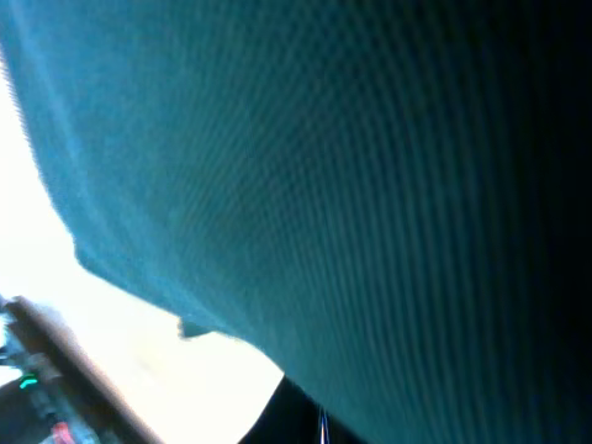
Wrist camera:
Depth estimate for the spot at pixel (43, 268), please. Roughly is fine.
roughly 33 centimetres
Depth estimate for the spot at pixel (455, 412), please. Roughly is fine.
roughly 6 centimetres
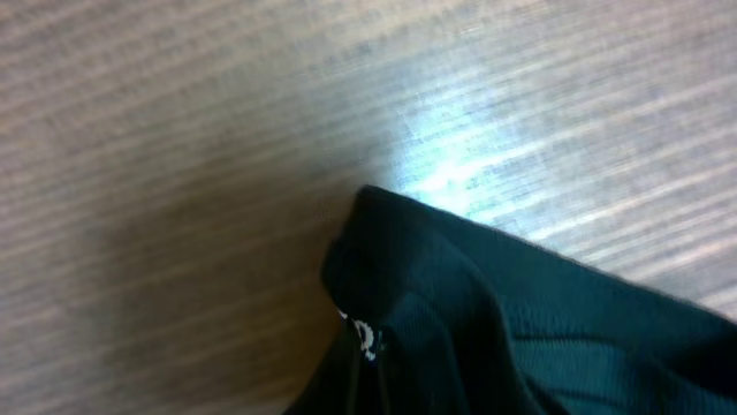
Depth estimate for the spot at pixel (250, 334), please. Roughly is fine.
roughly 10 centimetres
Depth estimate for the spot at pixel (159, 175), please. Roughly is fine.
roughly 10 centimetres
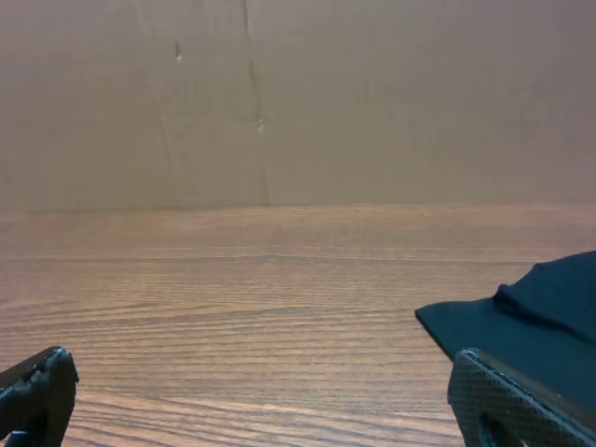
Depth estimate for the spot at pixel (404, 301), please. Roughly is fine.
roughly 41 centimetres
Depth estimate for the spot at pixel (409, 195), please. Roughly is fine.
roughly 62 centimetres
